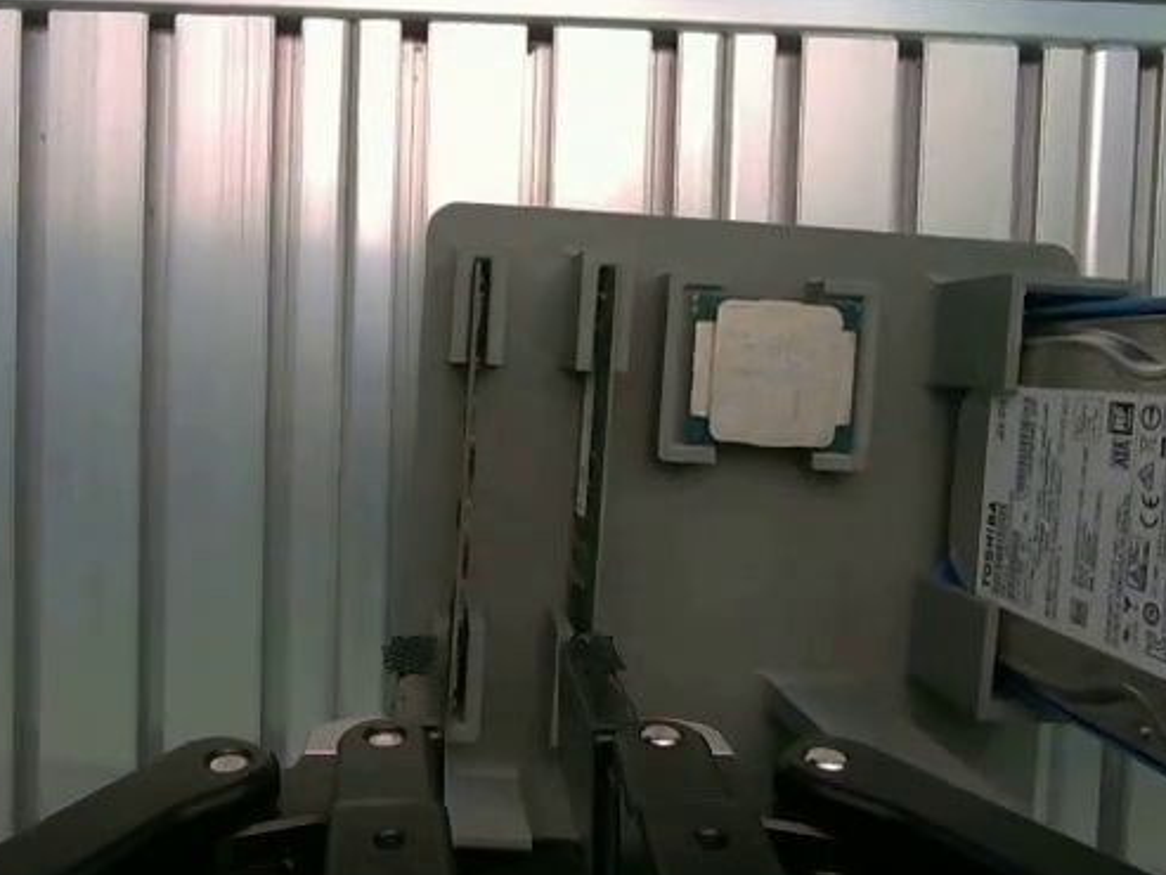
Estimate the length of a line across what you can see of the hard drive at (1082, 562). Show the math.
True size ≈ 10.7 cm
Edge pixels: (1082, 303), (1082, 722)
Size in the image = 722 - 303 = 419 px
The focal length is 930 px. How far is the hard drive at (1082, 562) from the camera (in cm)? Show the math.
Distance from the camera = focal length · true size / size in the image = 930 · 10.7 / 419 = 23.7 cm
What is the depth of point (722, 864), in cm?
8.0
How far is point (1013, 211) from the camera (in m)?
0.300
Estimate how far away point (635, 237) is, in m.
0.290
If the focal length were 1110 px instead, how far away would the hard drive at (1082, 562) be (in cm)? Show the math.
Distance from the camera = focal length · true size / size in the image = 1110 · 10.7 / 419 = 28.3 cm
